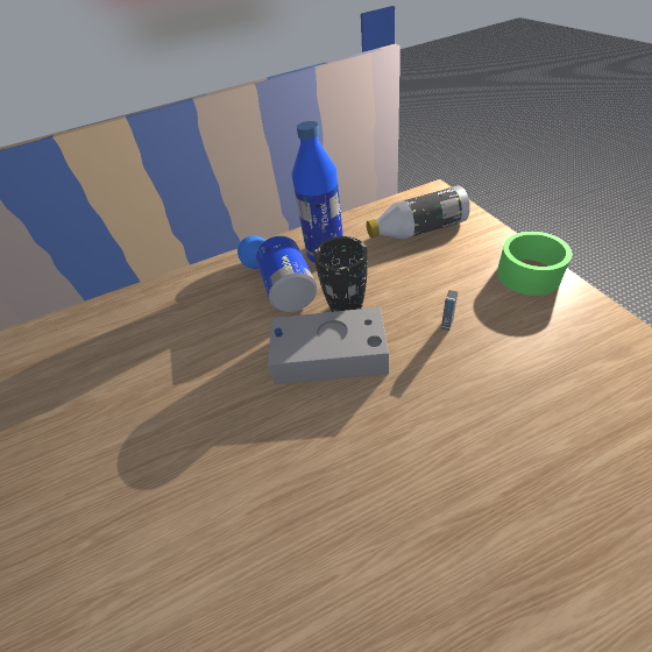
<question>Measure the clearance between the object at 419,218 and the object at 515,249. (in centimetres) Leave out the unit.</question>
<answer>10</answer>
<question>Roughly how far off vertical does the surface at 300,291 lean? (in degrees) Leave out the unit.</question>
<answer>0</answer>
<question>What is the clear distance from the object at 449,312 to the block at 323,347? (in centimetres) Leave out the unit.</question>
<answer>8</answer>
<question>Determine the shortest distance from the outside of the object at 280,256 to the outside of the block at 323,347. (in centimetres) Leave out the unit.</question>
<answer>4</answer>
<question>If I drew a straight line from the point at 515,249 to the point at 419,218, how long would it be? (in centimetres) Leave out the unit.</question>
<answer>16</answer>
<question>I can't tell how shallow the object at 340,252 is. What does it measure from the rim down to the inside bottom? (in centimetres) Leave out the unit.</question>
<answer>11</answer>
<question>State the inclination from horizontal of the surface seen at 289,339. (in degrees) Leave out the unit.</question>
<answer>1</answer>
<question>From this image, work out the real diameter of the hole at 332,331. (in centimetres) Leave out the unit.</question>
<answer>4</answer>
